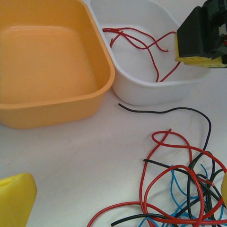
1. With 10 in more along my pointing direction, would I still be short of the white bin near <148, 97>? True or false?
false
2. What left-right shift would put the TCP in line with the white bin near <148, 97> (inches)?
1.2 in to the right, more or less.
